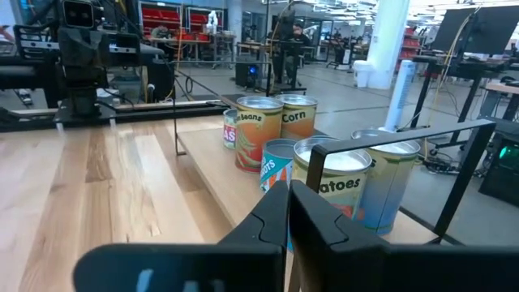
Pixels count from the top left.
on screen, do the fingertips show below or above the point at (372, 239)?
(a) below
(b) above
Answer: b
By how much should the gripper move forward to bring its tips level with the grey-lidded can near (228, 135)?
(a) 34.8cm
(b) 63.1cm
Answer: a
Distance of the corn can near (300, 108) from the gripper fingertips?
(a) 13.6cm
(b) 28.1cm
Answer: b
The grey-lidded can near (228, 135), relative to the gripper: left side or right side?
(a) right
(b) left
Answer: b
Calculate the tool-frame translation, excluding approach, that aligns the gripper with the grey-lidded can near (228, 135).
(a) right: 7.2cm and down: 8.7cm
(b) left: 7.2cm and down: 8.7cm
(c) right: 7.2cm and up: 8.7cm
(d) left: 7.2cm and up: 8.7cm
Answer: b
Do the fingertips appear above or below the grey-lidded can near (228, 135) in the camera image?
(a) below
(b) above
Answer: a
